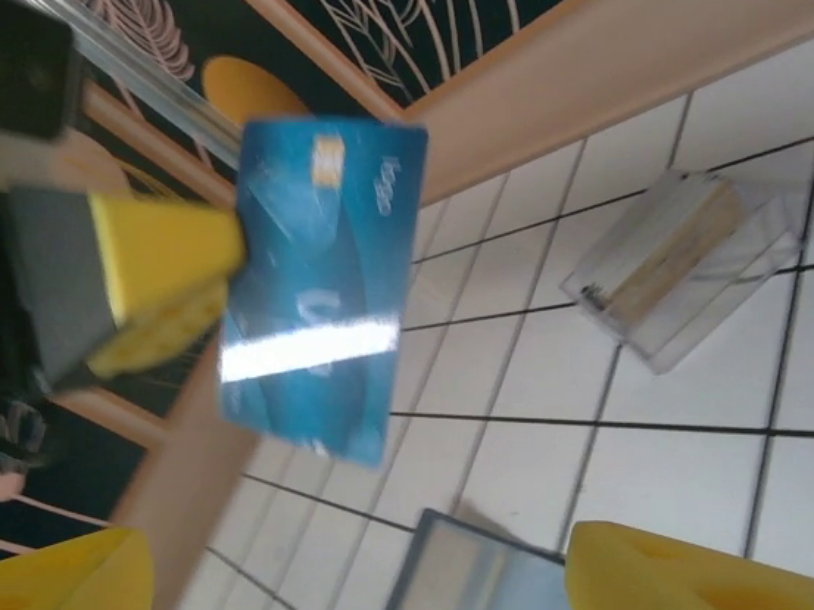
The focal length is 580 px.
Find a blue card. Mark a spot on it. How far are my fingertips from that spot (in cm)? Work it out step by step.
Where the fingertips would meet: pixel (358, 555), depth ≈ 9.3 cm
Blue card: pixel (317, 291), depth ≈ 15.2 cm
Forward = object depth − fingertip depth = 15.2 − 9.3 = 5.9 cm
Right of the fingertips ≈ -0.9 cm
Down from the fingertips ≈ -4.7 cm
Distance = √(forward² + right² + down²) = √(5.9² + (-0.9)² + (-4.7)²) = 7.6 cm
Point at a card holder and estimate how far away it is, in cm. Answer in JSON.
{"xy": [726, 298], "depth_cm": 34.7}
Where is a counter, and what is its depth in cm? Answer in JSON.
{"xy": [641, 476], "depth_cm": 33.1}
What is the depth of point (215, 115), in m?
0.836
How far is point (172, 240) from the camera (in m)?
0.155
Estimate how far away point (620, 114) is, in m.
0.529
